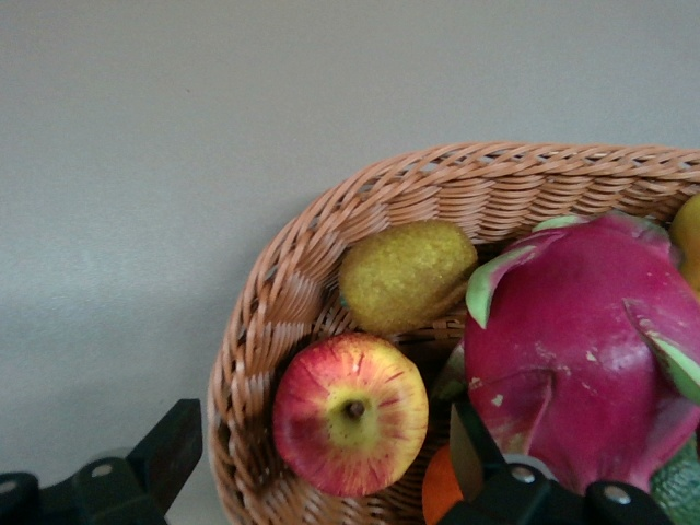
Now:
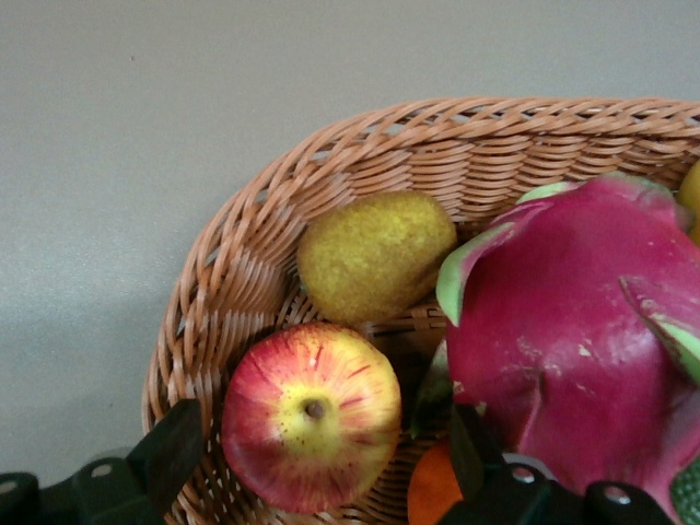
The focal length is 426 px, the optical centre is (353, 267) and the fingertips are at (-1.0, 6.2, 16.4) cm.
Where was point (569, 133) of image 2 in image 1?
[578, 175]
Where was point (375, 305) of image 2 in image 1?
[408, 319]
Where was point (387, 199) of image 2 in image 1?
[420, 228]
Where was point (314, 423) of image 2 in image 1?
[355, 420]
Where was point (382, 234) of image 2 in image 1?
[416, 259]
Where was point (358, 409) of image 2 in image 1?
[393, 409]
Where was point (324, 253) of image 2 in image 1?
[366, 274]
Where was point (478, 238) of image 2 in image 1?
[503, 257]
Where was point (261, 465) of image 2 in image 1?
[311, 454]
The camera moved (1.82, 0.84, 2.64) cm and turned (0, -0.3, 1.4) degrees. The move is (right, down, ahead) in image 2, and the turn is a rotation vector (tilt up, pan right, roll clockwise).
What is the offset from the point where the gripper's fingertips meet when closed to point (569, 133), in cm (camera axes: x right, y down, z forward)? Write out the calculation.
Match in image 1: (578, 175)
Lens distortion: small
With the camera's turn undone = (578, 175) rotated by (0, 0.3, -1.4) degrees = (579, 169)
Parallax in y = 169 - 133 = 36 px
Pixels from centre = 169 - 267 = -98 px
Depth = (focal length × move down - pixels from centre × move ahead) / parallax = (426 × 0.84 - (-98) × 2.64) / 36 = (357.84 - (-258.72)) / 36 = 616.56 / 36 = 17.1 cm
Right of the camera = (x - centre x) × depth / focal length = (569 - 353) × 17.1 / 426 = 8.7 cm
Down from the camera = (y - centre y) × depth / focal length = (133 - 267) × 17.1 / 426 = -5.4 cm
Offset = (right, down, depth) - fingertips = (8.7, -5.4, 17.1) - (-1.0, 6.2, 16.4) = (9.7, -11.6, 0.7) cm
If I closed now, would that point be between the fingertips? no
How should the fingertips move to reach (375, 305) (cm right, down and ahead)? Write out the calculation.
Match in image 1: (408, 319)
Lens distortion: small
With the camera's turn undone = (408, 319) rotated by (0, 0.3, -1.4) degrees = (412, 318)
Parallax in x = 412 - 375 = 37 px
Pixels from centre = 412 - 353 = 59 px
Depth = (focal length × move right - pixels from centre × move ahead) / parallax = (426 × 1.82 - 59 × 2.64) / 37 = (775.32 - 155.76) / 37 = 619.56 / 37 = 16.7 cm
Right of the camera = (x - centre x) × depth / focal length = (375 - 353) × 16.7 / 426 = 0.9 cm
Down from the camera = (y - centre y) × depth / focal length = (305 - 267) × 16.7 / 426 = 1.5 cm
Offset = (right, down, depth) - fingertips = (0.9, 1.5, 16.7) - (-1.0, 6.2, 16.4) = (1.9, -4.7, 0.3) cm
If I closed now, would that point be between the fingertips? no
